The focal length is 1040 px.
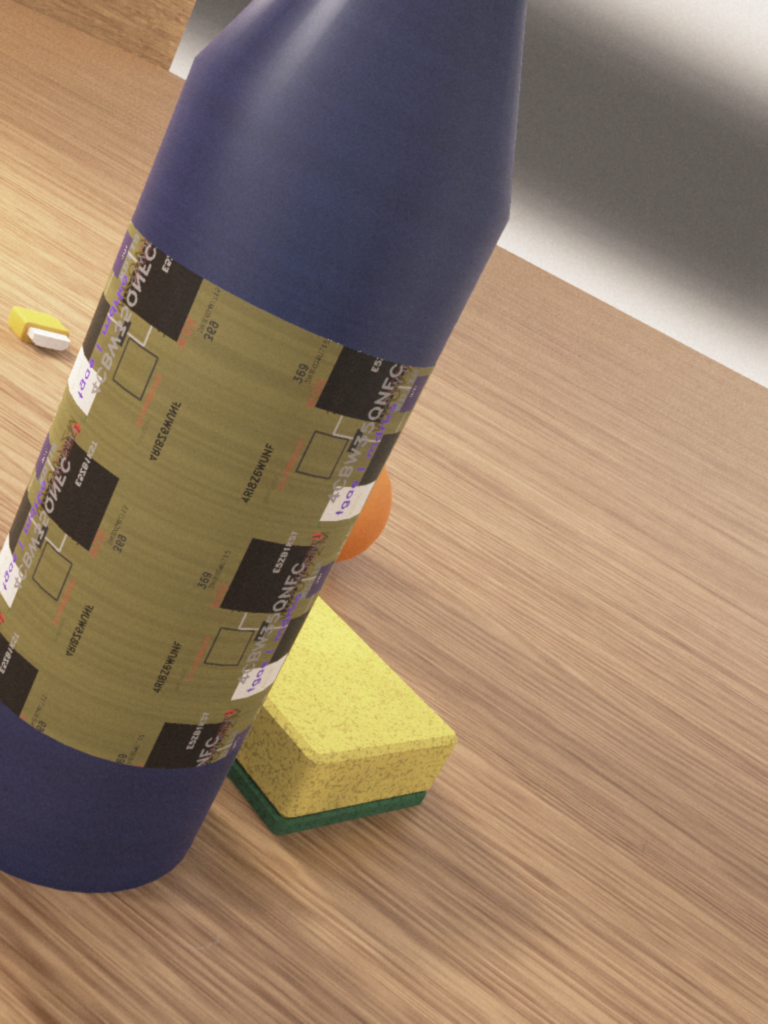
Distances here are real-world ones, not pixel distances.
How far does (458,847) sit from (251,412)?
0.643 feet

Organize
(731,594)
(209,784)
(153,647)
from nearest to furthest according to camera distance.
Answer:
(153,647)
(209,784)
(731,594)

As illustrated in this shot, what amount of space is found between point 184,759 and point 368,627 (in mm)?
224

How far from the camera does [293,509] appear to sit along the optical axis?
0.738 feet

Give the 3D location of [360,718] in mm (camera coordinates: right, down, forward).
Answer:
(-7, 65, 330)

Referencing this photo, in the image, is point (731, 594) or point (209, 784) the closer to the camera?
point (209, 784)

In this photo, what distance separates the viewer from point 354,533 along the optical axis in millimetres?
478

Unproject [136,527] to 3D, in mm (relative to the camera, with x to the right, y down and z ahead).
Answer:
(-52, 3, 221)

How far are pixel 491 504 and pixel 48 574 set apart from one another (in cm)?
54.2

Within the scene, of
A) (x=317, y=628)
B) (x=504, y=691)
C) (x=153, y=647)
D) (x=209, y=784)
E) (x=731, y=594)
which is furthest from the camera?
(x=731, y=594)

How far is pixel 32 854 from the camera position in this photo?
9.76 inches

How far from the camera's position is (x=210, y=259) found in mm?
204

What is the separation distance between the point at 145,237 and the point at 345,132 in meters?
0.049

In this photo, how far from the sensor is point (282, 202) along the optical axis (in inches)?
7.81

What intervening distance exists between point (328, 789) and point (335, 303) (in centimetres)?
16.3

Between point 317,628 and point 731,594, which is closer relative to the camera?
point 317,628

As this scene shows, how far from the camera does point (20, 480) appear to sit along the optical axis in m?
0.439

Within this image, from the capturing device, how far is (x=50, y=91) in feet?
6.151

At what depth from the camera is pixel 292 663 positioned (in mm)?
341

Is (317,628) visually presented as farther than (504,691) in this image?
No

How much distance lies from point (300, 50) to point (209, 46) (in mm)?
27

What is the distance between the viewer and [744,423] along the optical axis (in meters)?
2.376

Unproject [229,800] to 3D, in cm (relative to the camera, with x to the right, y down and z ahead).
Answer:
(-4.7, 8.7, 31.3)
